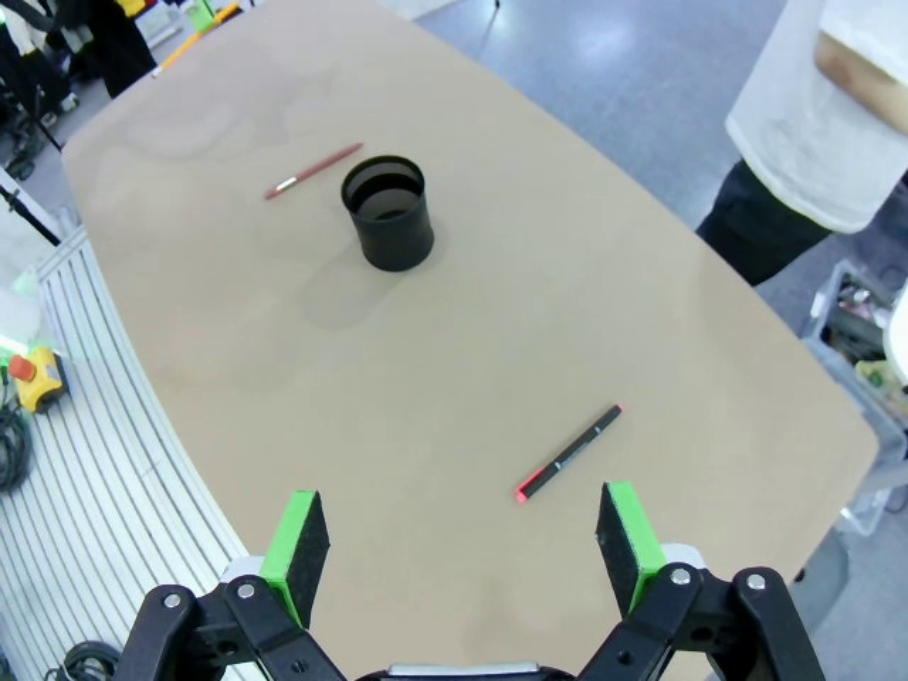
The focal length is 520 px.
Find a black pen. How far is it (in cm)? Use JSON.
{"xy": [531, 485], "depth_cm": 46.3}
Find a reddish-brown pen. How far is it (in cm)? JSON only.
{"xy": [345, 152], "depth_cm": 62.0}
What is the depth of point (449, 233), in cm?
57.1
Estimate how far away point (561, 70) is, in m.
1.976
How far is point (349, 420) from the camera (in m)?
0.503
